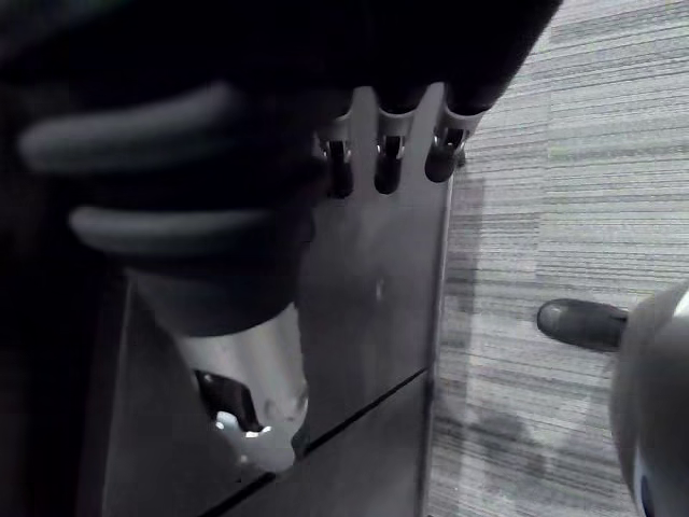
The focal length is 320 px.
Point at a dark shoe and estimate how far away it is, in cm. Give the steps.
Position in the image: (575, 322)
Edge pixels: (577, 345), (584, 301)
Size in the image = √((584 - 577)² + (345 - 301)²) = 45 px
Physical size ≈ 6.7 cm
Depth = focal length × physical size / size in the image = 320 × 6.7 / 45 = 47.6 cm
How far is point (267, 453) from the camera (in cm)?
7.4
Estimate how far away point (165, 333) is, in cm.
8.8
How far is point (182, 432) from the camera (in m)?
0.096
